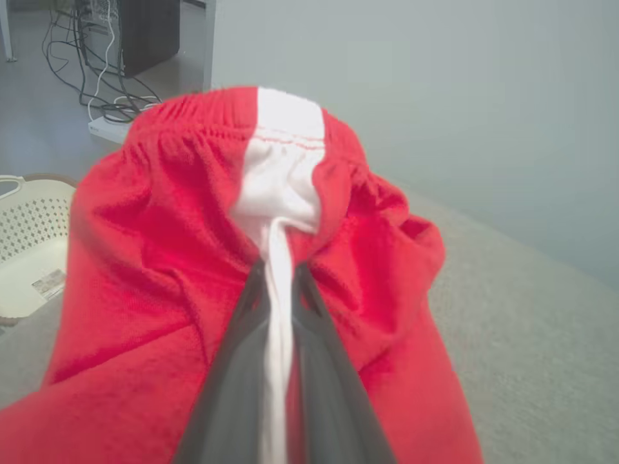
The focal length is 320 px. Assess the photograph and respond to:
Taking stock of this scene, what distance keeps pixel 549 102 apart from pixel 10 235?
0.929 meters

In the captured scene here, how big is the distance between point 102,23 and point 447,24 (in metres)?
1.132

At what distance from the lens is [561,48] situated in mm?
451

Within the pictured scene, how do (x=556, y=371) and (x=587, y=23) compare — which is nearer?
(x=556, y=371)

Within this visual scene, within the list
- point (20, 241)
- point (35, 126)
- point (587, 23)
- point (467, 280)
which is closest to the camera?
point (467, 280)

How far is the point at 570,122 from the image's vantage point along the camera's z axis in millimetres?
488

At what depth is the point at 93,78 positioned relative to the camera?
48.00 inches

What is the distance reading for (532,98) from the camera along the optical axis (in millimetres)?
495

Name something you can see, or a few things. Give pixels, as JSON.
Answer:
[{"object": "garment", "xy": [157, 258]}]

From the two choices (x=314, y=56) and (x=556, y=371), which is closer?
(x=556, y=371)

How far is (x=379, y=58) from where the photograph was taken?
557 mm

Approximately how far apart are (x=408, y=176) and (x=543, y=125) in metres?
0.219

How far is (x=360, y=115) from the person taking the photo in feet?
2.032

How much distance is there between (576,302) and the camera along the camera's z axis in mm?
257

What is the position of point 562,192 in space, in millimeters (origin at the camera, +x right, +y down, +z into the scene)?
(414, -65, 538)

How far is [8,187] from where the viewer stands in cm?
51.7

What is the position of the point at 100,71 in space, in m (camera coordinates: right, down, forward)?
(-0.800, -0.619, 1.165)

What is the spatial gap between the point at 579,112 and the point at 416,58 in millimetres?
249
